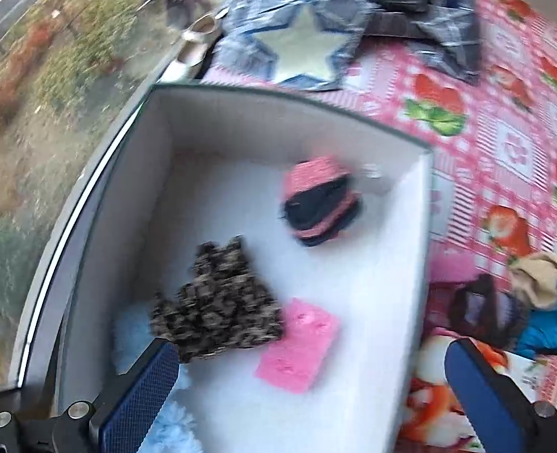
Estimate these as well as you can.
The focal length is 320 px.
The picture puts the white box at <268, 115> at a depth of 22cm.
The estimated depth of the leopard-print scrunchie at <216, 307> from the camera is 21cm.
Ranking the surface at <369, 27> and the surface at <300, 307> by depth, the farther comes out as the surface at <369, 27>.
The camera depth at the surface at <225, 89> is 20cm.
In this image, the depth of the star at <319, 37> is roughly 31cm.
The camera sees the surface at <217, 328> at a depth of 22cm.
